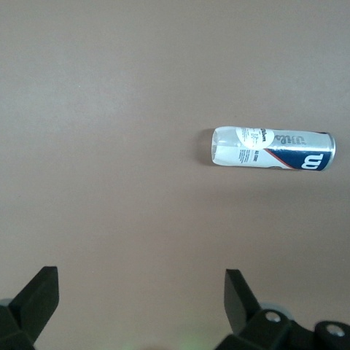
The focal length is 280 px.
Question: the depth at the point at 154,100? No need to be exact.
Answer: 569 millimetres

Question: the depth at the point at 60,62? No need to be exact.
Answer: 550 millimetres

Question: the depth at the can at 273,148? No need to be exact.
Answer: 518 millimetres

Question: the depth at the point at 317,337? No need to be exact.
Answer: 98 millimetres

Question: the depth at the point at 53,47? No need to be exact.
Answer: 545 millimetres

